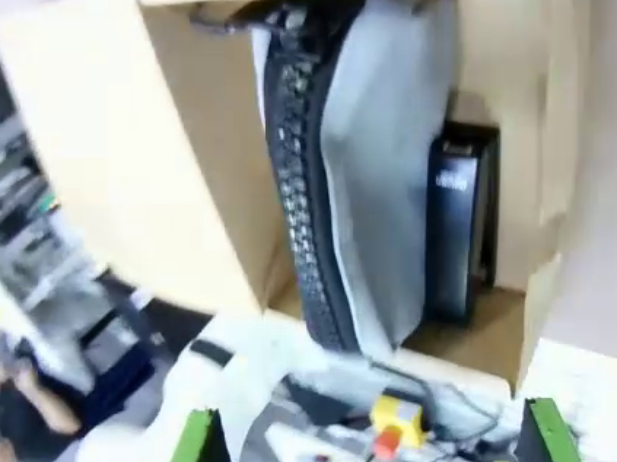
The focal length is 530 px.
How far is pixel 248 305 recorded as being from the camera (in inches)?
14.04

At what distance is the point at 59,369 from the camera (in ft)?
7.195

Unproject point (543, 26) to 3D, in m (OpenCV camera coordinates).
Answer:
(0.106, -0.097, 0.218)

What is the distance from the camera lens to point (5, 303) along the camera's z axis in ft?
5.971

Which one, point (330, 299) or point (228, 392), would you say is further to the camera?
point (228, 392)

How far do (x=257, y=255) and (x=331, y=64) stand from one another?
6.92 inches

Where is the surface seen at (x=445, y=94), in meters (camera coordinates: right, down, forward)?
(0.068, -0.070, 0.255)

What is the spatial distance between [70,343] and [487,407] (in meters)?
2.046

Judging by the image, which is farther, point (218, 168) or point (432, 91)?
point (218, 168)

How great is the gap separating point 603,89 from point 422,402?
2.057 feet

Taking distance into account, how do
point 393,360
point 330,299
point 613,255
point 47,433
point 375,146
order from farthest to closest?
point 47,433 > point 393,360 > point 613,255 > point 330,299 > point 375,146

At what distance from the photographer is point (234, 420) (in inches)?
21.13

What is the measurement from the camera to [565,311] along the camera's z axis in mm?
323

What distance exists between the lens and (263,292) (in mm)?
355

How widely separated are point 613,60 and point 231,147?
0.207 m

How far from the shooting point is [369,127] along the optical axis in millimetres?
214

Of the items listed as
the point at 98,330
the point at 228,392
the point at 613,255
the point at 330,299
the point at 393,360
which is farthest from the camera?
the point at 98,330

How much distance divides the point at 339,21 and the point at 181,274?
0.770ft

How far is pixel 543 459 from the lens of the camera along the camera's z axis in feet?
0.377

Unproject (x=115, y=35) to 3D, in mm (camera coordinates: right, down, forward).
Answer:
(-96, -98, 241)

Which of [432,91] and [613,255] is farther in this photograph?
[613,255]

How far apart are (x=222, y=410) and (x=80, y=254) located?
1721mm

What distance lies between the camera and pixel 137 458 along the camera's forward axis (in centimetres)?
46.7
